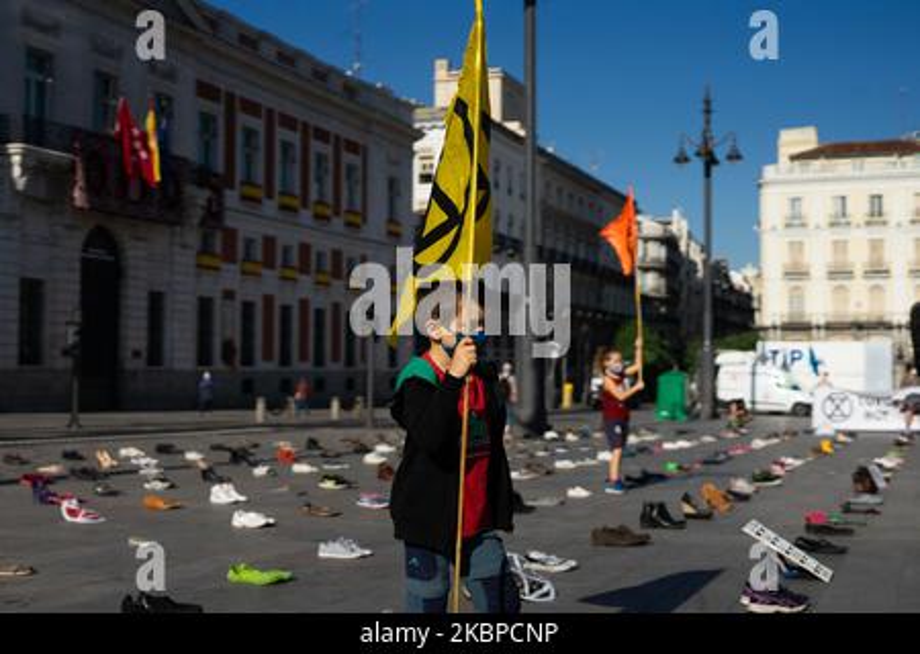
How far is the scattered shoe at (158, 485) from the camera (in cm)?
1462.9
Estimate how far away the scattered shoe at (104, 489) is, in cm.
1396.5
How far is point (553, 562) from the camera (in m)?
8.664
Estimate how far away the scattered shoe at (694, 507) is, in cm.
1196.5
